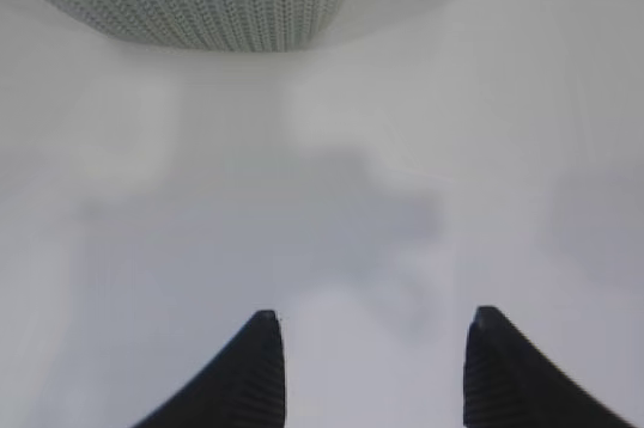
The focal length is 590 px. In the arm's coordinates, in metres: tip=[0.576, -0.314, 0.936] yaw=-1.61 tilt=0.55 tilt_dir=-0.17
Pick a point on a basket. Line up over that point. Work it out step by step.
Basket: pixel (254, 8)
Spot straight below the gripper: (341, 295)
Error right in the image ~ -0.034 m
Error up in the image ~ 0.114 m
Image right, in the arm's axes = (cos(yaw), sin(yaw)) = (cos(-1.61), sin(-1.61)) = (-0.039, -0.999)
Image up, in the arm's axes = (-sin(yaw), cos(yaw)) = (0.999, -0.039)
Move = error right * image right + error up * image up = -0.034 * (-0.039, -0.999) + 0.114 * (0.999, -0.039) = (0.115, 0.030) m
New position = tip + move = (0.576, -0.314) + (0.115, 0.030) = (0.691, -0.284) m
Length of the move = sqrt(0.115**2 + 0.030**2) = 0.119 m
Lined up before moving (within 0.02 m)? 0.119 >= 0.02, so no
